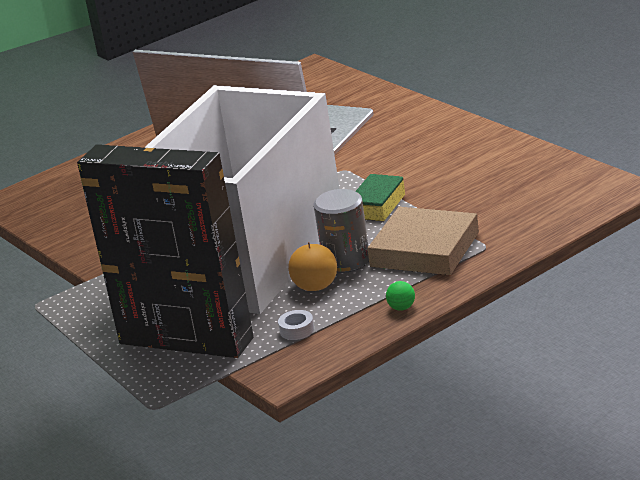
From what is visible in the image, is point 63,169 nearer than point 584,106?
Yes

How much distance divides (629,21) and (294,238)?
8.921ft

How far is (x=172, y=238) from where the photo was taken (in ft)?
7.368

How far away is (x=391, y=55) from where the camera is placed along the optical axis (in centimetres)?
495.7

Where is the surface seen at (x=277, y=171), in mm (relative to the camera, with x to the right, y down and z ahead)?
(-63, -102, 2412)

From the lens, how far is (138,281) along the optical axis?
231.1 cm

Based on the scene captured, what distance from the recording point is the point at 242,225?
7.667 feet

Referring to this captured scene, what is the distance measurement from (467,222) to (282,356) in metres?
0.387

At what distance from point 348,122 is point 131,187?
2.538 ft

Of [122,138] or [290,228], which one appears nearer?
[290,228]

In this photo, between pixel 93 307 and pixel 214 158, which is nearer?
pixel 214 158

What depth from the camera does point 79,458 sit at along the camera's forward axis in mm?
3354

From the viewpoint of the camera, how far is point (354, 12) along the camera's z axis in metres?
5.306

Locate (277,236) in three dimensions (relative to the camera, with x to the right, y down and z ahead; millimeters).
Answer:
(-64, -5, 2434)

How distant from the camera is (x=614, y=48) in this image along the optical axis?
4.777 metres

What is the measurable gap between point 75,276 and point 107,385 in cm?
101.9

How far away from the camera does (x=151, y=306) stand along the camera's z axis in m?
2.326

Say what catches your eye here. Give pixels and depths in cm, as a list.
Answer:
- sponge (380,195): 260.9 cm
